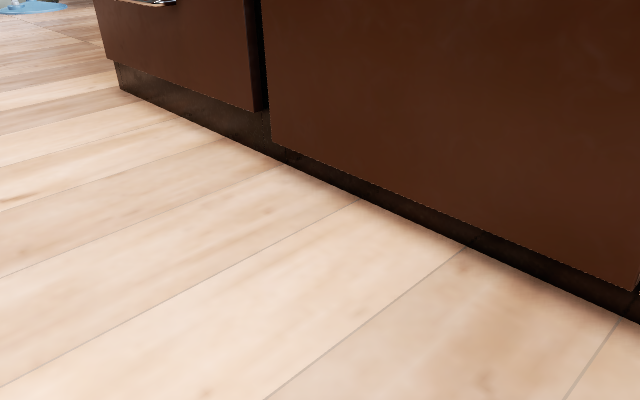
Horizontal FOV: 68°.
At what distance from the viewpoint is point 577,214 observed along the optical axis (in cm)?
38.5

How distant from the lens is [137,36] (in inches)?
33.72

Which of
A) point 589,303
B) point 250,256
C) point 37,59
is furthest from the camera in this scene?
point 37,59

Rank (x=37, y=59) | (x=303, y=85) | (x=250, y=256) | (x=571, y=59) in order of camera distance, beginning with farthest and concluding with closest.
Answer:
(x=37, y=59), (x=303, y=85), (x=250, y=256), (x=571, y=59)

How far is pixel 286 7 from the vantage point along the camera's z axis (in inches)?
21.51

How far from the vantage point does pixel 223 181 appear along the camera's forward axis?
2.135ft

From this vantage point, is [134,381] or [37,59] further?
[37,59]

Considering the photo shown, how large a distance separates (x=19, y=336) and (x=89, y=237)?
0.495 ft

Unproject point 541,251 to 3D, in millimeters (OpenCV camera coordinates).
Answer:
(195, 45, 420)

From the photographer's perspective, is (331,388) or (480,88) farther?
(480,88)

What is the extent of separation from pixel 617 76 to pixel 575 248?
14.2cm

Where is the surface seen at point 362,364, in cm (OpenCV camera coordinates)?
(3.3, 12.8, 37.0)

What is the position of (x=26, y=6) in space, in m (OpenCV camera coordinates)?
(-1.351, -0.891, 2.197)

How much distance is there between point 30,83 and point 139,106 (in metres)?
0.376

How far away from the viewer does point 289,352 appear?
38.3 centimetres

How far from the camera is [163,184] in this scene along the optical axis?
0.648 metres

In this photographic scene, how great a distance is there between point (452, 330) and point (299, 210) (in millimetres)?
244

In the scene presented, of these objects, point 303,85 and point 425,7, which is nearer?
point 425,7

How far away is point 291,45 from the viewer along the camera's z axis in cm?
56.3

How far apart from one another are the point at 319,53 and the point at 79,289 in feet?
1.143

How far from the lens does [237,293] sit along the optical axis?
1.468 ft

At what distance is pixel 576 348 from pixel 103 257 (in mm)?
453

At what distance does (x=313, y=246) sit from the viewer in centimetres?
51.1
